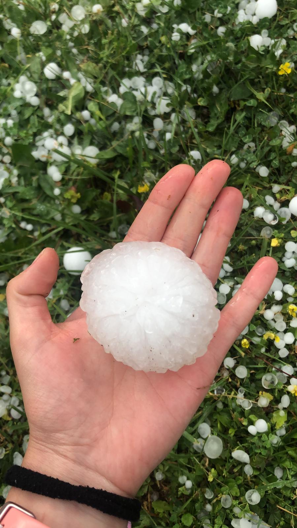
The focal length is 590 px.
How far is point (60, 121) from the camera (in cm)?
38.1
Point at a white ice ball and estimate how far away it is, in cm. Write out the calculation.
Location: (149, 306)
Endpoints: (89, 263), (206, 347)
Span in pixels = √((206 − 89)² + (347 − 263)²) = 144 px
True span ≈ 6.7 cm
Depth = focal length × true span ÷ span in pixels = 590 × 6.7 ÷ 144 = 27.5 cm
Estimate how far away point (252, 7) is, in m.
0.374
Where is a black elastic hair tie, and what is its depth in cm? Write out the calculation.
Location: (74, 493)
Endpoints: (6, 473), (139, 512)
Span in pixels = √((139 − 6)² + (512 − 473)²) = 139 px
True span ≈ 6.4 cm
Depth = focal length × true span ÷ span in pixels = 590 × 6.4 ÷ 139 = 27.2 cm
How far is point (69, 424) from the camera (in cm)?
28.0
